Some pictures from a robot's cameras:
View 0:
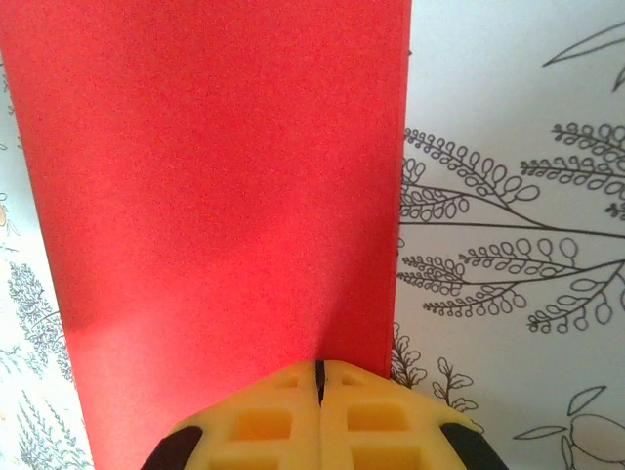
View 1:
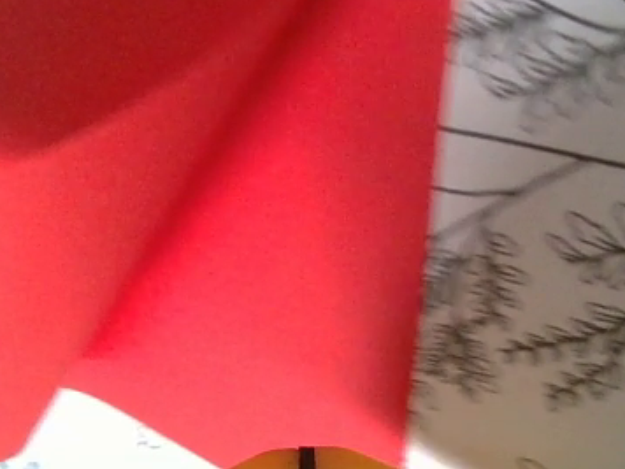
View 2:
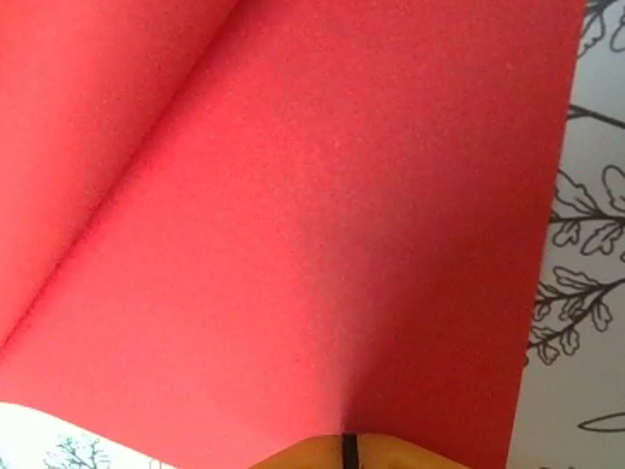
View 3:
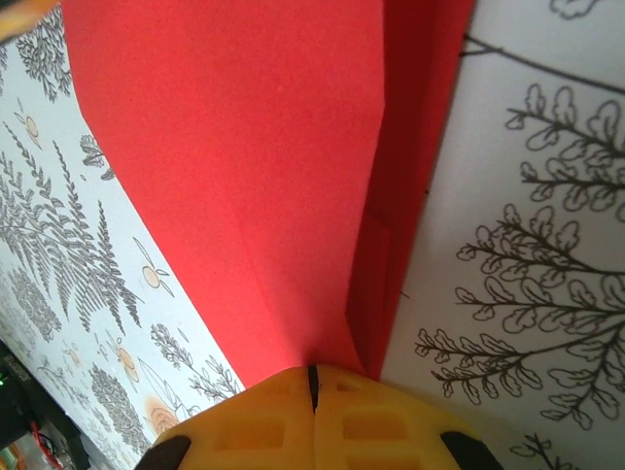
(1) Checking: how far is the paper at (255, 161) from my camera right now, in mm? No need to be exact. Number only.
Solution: 77
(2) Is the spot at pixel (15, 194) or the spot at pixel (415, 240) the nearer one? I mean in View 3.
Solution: spot at pixel (415, 240)
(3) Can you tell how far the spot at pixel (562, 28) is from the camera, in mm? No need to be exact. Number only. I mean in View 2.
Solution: 61
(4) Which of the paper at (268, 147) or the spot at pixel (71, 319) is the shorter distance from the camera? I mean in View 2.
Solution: paper at (268, 147)
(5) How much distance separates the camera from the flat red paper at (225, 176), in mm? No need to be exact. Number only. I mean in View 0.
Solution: 89
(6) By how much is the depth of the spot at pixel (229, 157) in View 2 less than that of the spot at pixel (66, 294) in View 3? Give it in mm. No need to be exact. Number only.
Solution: 112
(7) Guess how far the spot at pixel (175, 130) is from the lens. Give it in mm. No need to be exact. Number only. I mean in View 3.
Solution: 88
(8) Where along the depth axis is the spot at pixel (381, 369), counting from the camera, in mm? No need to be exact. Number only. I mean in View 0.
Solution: 84
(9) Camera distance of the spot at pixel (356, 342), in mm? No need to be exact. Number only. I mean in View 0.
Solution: 85
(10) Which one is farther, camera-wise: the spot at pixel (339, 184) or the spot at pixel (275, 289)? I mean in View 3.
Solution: spot at pixel (275, 289)
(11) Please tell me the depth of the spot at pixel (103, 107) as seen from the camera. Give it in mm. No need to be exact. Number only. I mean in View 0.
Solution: 103
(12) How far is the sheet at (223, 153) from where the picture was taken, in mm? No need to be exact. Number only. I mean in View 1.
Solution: 101
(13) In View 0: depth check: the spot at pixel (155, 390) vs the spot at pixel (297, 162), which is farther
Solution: spot at pixel (155, 390)
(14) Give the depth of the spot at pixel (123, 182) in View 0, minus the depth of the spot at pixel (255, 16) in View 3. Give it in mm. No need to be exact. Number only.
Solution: 44
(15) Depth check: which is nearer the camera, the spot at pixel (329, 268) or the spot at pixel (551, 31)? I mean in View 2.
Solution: spot at pixel (551, 31)
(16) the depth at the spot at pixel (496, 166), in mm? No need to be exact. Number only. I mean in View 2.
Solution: 69
